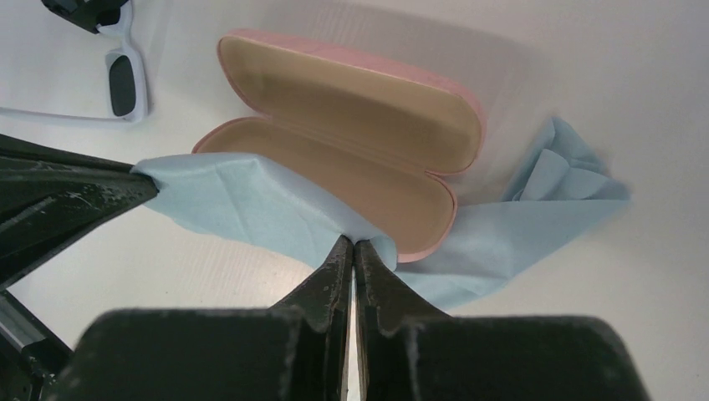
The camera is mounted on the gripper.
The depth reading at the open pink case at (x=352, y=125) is 210 millimeters.
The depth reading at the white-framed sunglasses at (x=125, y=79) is 294 millimeters.
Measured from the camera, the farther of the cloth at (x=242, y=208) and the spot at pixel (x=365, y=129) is the spot at pixel (x=365, y=129).
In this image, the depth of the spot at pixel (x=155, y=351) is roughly 32 millimeters.
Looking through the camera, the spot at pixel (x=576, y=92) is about 181 millimeters away.
